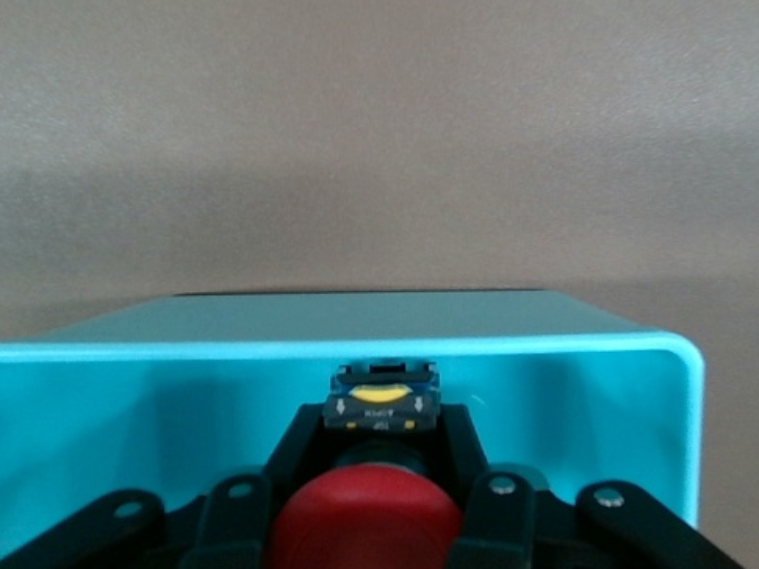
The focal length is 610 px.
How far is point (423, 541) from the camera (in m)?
0.093
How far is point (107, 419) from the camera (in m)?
0.163
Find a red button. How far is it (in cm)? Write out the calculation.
Pixel: (354, 522)
Edge pixels: (276, 520), (460, 520)
Apparent size = 460 - 276 = 184 px
True size ~ 3.0 cm
Depth = focal length * true size / apparent size = 610 * 3.0 / 184 = 9.9 cm
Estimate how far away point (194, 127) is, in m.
0.182
